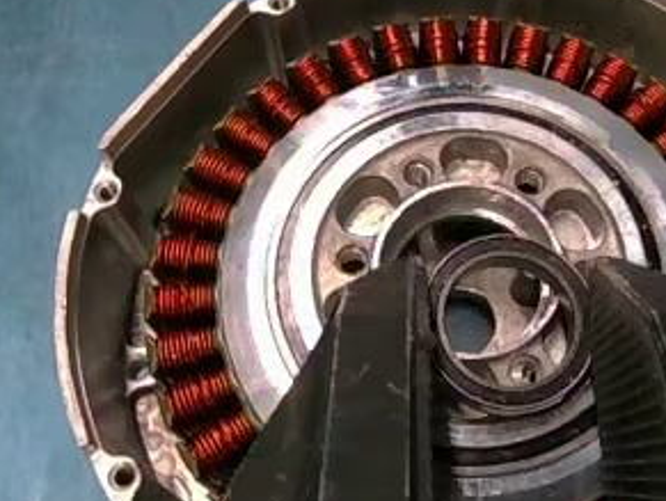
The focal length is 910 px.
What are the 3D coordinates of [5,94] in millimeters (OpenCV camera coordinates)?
(-55, -26, 156)

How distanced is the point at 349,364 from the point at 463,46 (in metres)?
0.062

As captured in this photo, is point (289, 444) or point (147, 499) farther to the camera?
point (147, 499)

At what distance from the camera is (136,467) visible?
104 millimetres

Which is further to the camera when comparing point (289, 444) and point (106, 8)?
point (106, 8)

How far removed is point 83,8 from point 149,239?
6.5 cm

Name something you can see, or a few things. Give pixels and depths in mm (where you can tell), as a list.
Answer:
- motor housing (143,248): 115 mm
- small dark ring (504,321)

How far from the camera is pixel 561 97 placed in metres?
0.115

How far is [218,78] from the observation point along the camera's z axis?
0.389 ft

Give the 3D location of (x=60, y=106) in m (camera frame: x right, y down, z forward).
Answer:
(-0.046, -0.024, 0.154)

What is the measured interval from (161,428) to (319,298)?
0.080 ft

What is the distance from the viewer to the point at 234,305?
10.9 centimetres

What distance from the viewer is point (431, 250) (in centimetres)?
10.7

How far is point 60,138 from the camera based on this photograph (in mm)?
152

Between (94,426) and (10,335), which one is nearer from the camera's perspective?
(94,426)

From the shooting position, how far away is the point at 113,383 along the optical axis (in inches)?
4.38

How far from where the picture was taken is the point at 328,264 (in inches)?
4.34
